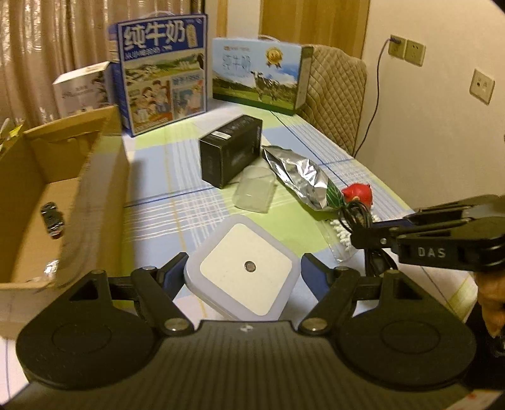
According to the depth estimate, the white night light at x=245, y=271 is 13.3 centimetres from the camera.
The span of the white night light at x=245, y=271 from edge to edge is 6.0 centimetres.
